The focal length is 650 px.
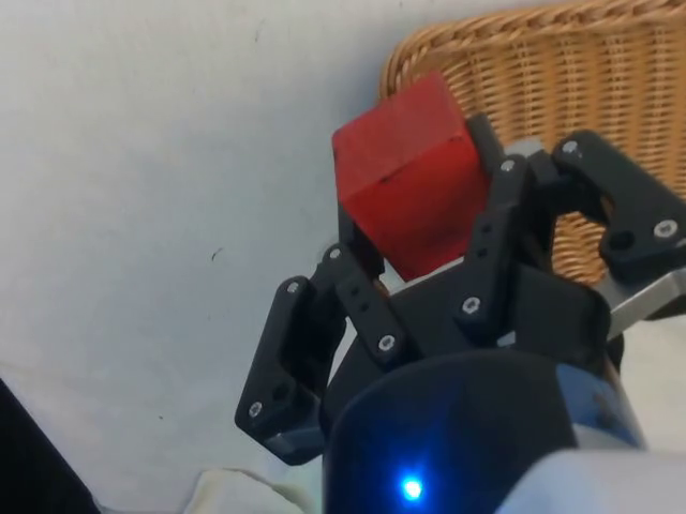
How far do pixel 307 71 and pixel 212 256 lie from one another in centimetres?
16.4

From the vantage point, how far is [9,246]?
485 mm

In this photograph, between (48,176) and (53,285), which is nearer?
(48,176)

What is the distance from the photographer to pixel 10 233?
0.48 meters

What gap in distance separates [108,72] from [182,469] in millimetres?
429

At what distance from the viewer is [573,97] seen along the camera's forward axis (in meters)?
0.38

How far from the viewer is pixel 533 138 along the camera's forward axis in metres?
0.40

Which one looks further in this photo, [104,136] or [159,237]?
[159,237]

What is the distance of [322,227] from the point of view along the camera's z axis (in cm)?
46.4

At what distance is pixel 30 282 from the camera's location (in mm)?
507

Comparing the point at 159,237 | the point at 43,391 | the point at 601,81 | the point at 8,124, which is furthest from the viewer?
the point at 43,391

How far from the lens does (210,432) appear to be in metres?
0.63

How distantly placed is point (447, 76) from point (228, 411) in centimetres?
37.5

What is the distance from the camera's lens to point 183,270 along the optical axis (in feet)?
1.62

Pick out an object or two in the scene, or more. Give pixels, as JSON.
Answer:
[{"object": "cube", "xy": [404, 185]}]

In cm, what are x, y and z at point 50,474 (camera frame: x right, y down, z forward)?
(-29.9, 21.0, 66.8)

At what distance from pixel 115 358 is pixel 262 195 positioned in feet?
0.73

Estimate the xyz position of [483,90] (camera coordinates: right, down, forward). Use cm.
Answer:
(8.1, -10.4, 38.1)
